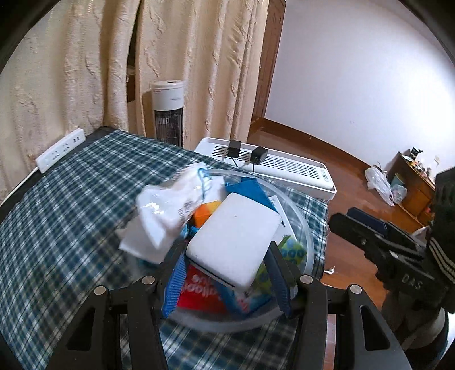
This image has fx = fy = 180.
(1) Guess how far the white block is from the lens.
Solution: roughly 10.6 cm
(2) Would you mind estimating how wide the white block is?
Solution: roughly 4.3 cm
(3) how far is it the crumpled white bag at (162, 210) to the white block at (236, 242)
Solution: roughly 7.1 cm
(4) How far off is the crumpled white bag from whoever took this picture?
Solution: roughly 13.9 cm
